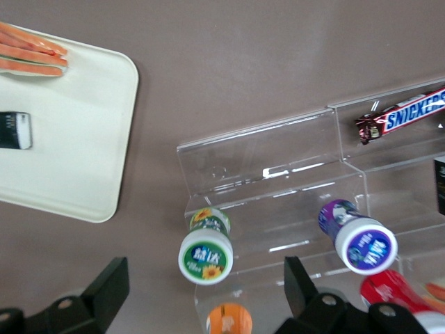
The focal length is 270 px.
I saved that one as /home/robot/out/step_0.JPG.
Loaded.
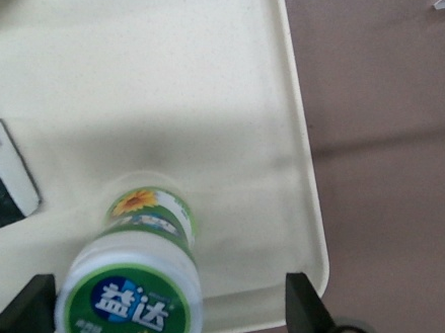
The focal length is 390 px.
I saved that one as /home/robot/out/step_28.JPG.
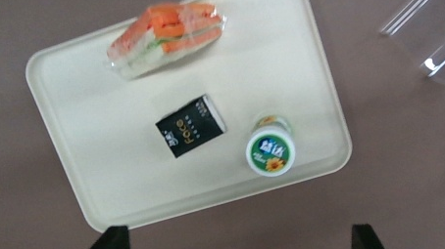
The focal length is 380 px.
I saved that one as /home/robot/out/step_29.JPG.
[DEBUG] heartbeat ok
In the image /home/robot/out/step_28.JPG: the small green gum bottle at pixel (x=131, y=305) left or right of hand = Left
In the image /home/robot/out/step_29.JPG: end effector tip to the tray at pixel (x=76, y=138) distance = 43.7 cm
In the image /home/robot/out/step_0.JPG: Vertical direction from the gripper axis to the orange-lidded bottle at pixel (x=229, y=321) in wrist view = Down
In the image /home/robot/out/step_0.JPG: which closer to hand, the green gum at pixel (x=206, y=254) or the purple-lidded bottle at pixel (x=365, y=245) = The green gum
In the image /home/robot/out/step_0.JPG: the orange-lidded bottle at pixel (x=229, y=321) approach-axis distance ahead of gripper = 10.6 cm
